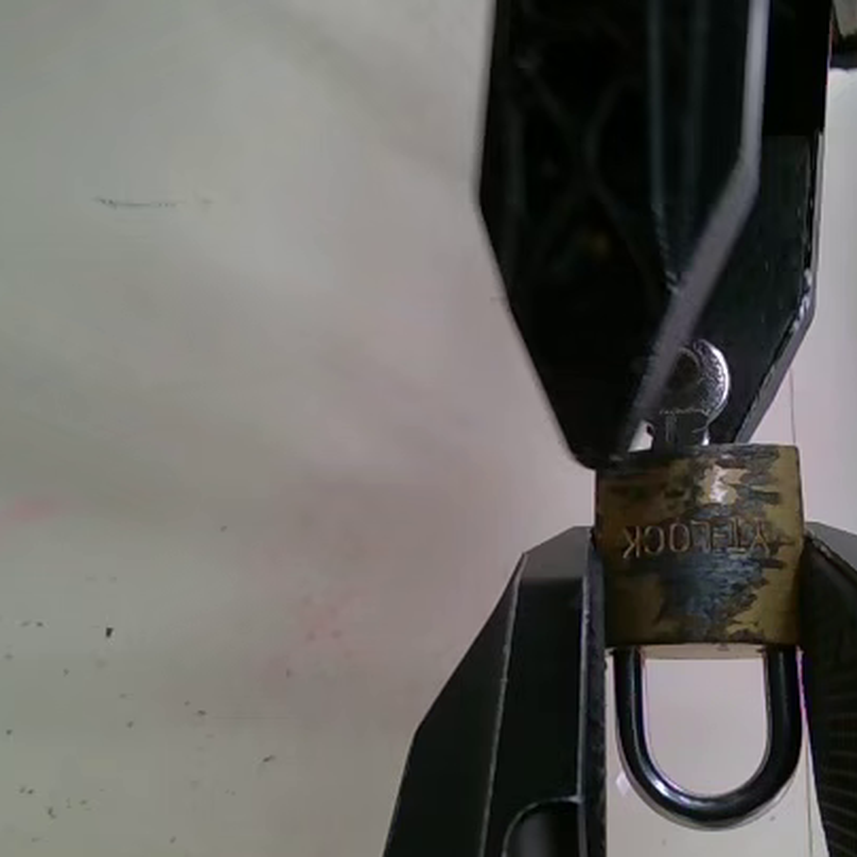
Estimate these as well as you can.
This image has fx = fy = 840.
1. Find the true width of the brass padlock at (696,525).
The brass padlock at (696,525): about 0.8 inches.
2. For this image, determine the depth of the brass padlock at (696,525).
Estimated at 3.5 inches.
